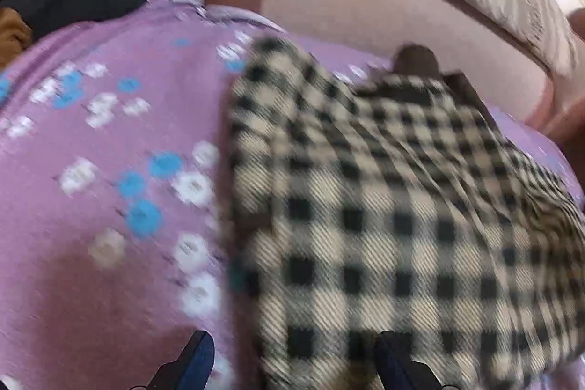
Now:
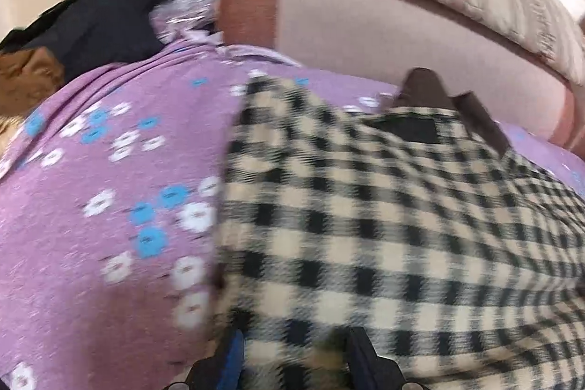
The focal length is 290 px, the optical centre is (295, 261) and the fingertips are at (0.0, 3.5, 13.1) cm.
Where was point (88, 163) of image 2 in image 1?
[64, 130]
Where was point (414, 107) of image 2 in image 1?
[409, 83]
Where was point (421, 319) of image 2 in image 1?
[433, 304]
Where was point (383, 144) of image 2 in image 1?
[382, 119]
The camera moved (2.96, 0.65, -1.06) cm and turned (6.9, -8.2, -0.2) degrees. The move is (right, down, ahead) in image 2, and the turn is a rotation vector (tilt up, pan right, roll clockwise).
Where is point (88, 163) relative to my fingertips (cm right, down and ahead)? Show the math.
In image 1: (64, 130)
Lens distortion: too large to triangulate
Depth by eye ≈ 19.5 cm
Right of the camera ≈ -18.2 cm
Down from the camera ≈ -8.6 cm
Offset = (right, down, depth) − fingertips = (-18.2, -8.6, 19.5) − (0.0, 3.5, 13.1) = (-18.2, -12.1, 6.4) cm
Between the fingers? no
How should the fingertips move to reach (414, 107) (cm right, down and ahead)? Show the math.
In image 1: (409, 83)
Lens distortion: too large to triangulate
Depth by eye ≈ 24.0 cm
Right of the camera ≈ 11.8 cm
Down from the camera ≈ -15.2 cm
Offset = (right, down, depth) − fingertips = (11.8, -15.2, 24.0) − (0.0, 3.5, 13.1) = (11.8, -18.7, 10.9) cm
Between the fingers? no
